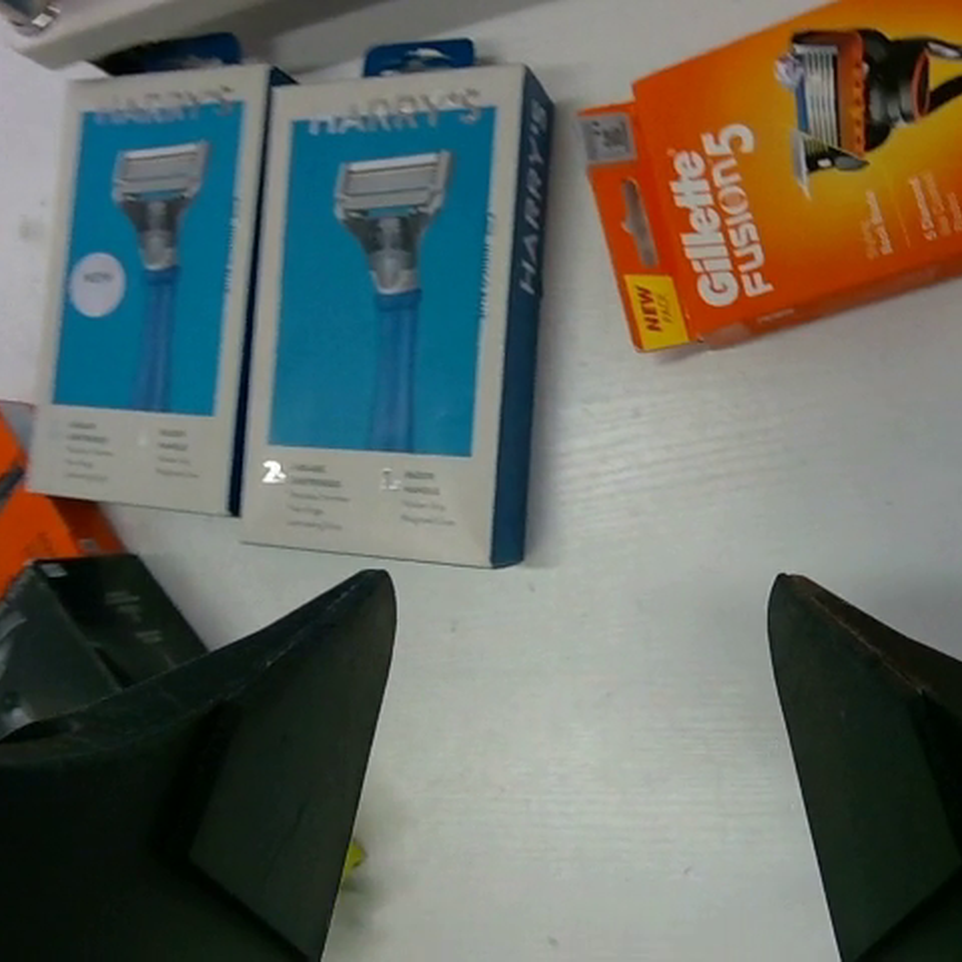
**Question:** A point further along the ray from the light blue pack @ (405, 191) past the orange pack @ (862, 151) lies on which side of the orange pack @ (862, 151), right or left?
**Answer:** right

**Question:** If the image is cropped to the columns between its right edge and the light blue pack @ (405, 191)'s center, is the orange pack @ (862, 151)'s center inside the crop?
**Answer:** yes

